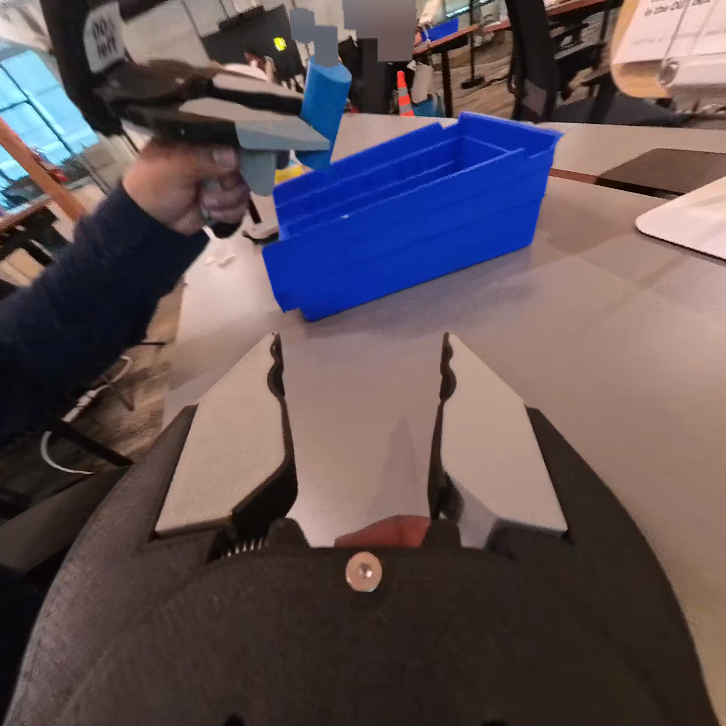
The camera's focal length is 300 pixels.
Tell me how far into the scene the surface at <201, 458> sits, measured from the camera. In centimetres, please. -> 7.3 cm
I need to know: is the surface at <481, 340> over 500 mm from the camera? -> No
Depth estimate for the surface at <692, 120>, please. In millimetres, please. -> 2013 mm
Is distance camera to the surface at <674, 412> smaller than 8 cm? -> No
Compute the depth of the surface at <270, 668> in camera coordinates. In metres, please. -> 0.040 m
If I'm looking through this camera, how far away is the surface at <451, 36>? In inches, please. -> 128.7 in
